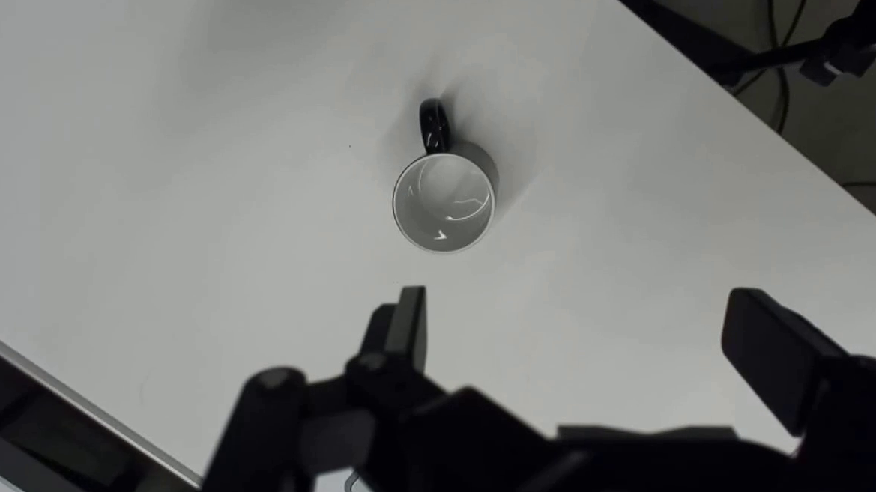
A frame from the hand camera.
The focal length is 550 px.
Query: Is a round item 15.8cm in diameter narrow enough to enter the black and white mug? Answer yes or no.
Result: no
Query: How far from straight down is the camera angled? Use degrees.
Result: 18°
